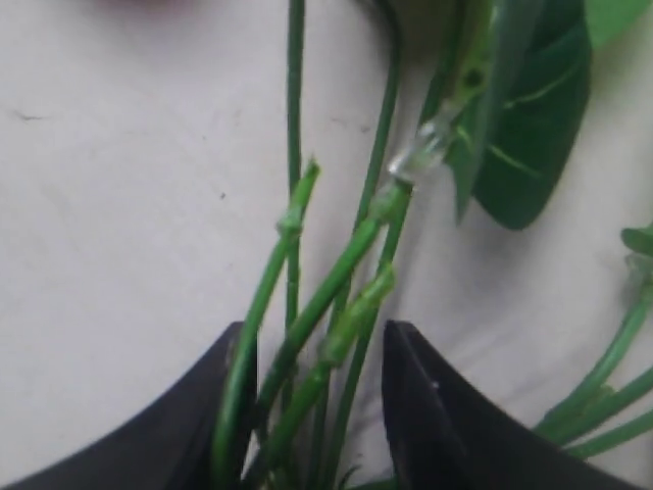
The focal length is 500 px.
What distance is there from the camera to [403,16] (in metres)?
0.12

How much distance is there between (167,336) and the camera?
141 millimetres

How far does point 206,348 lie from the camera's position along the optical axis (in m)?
0.14

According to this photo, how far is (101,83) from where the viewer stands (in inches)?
5.24

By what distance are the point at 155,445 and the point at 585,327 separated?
0.11 metres

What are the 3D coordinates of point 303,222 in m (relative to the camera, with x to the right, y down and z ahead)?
(-0.006, -0.001, 0.133)

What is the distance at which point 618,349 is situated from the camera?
0.426 ft

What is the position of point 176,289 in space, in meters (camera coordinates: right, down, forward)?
(-0.041, 0.018, 0.139)

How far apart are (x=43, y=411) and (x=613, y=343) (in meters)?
0.16

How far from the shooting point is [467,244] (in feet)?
0.44

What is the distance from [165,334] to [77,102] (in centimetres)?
6.7

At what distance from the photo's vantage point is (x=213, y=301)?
13.9cm

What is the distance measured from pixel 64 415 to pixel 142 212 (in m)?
0.06

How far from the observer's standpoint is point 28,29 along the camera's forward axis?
132mm
